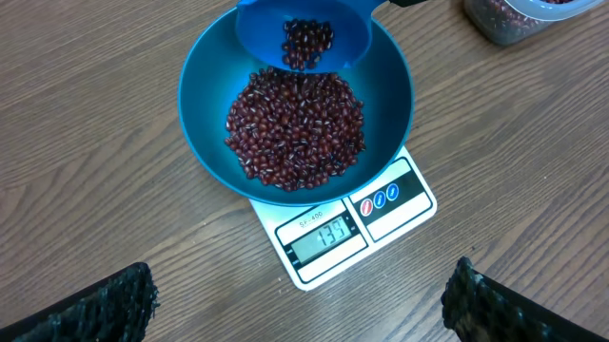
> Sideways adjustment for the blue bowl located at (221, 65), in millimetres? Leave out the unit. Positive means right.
-70
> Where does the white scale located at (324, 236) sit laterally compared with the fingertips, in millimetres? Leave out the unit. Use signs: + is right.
+18
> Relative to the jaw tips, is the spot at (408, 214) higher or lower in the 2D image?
higher
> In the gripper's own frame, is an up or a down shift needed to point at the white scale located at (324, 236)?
down
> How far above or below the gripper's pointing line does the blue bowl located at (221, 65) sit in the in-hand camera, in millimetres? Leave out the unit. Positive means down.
-39
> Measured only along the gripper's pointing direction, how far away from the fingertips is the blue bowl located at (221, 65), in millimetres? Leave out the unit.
199
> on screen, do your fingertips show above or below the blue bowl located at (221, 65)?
below
